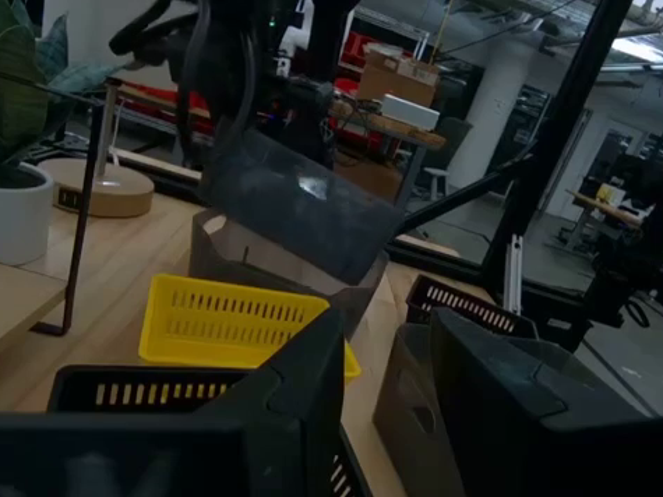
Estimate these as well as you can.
### distance camera the spot at pixel (405, 278)
Options: 0.243 metres | 0.416 metres | 0.142 metres | 0.712 metres
0.712 metres

### Of the spot at pixel (363, 374) and the spot at pixel (609, 91), which lies nearer to the camera?
Options: the spot at pixel (609, 91) | the spot at pixel (363, 374)
the spot at pixel (363, 374)

### How far back from the lens is the spot at pixel (401, 80)?
Options: 9.343 metres | 5.644 metres | 2.059 metres | 3.409 metres
2.059 metres

